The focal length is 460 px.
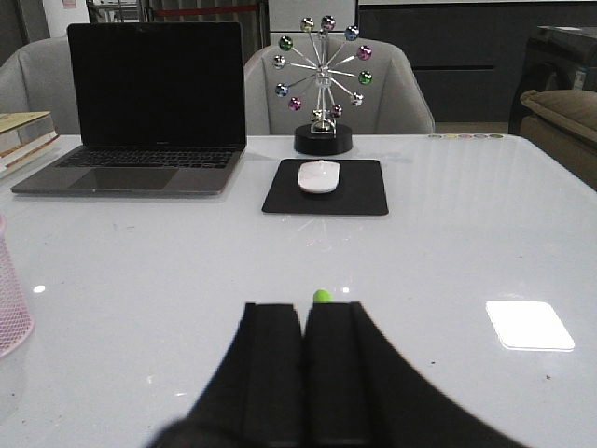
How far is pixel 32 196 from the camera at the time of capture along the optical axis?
0.65 meters

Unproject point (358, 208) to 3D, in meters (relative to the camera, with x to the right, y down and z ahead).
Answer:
(0.081, -0.006, 0.591)

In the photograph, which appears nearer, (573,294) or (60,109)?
(573,294)

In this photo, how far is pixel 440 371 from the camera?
1.122ft

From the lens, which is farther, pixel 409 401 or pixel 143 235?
pixel 143 235

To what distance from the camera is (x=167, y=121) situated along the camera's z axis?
812 mm

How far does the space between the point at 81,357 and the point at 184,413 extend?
109mm

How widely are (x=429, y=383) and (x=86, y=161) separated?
770mm

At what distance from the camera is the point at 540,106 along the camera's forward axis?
1.47 meters

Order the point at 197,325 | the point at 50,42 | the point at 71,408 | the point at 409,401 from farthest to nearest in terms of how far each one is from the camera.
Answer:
the point at 50,42 → the point at 197,325 → the point at 71,408 → the point at 409,401

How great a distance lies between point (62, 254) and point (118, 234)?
62 millimetres

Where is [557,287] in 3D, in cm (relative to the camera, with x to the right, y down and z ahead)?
(24.3, 6.9, 43.1)

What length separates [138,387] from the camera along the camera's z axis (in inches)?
13.20

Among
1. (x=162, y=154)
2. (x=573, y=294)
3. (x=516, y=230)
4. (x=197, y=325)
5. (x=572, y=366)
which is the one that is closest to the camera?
(x=572, y=366)

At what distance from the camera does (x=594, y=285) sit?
0.43 metres

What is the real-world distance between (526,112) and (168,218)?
1.50 metres

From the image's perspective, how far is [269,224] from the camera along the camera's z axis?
22.06 inches

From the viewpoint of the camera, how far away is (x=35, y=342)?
38.2cm

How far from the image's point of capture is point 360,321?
108 mm

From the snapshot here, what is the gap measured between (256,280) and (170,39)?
1.657 ft

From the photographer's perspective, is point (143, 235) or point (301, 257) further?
point (143, 235)

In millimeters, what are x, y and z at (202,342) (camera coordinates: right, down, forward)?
(-76, 105, 376)

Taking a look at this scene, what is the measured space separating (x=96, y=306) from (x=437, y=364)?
11.82 inches
